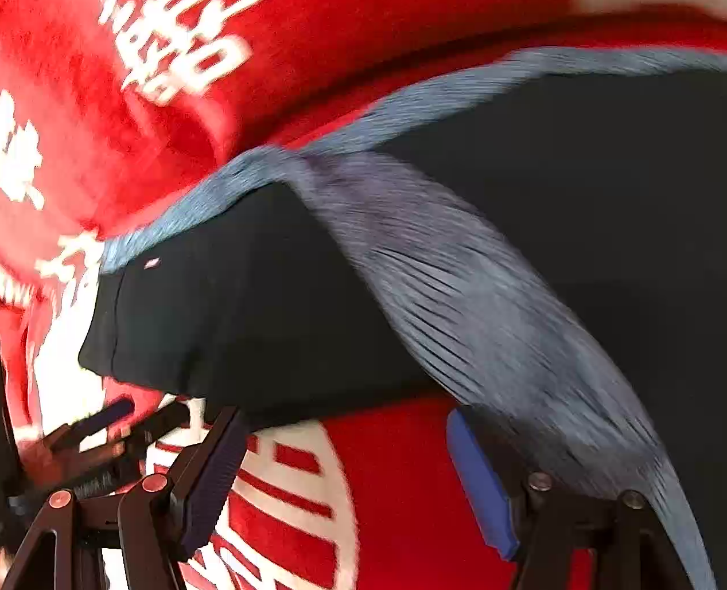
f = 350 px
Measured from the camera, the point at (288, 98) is 23.6 cm away.
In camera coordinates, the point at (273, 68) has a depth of 20.8 cm.
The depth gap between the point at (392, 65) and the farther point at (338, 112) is 4.2 cm.
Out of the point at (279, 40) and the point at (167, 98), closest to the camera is the point at (279, 40).
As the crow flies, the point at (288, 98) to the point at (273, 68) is 3.1 cm.
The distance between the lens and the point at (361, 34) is 18.2 cm.
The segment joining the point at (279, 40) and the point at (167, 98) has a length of 12.4 cm.
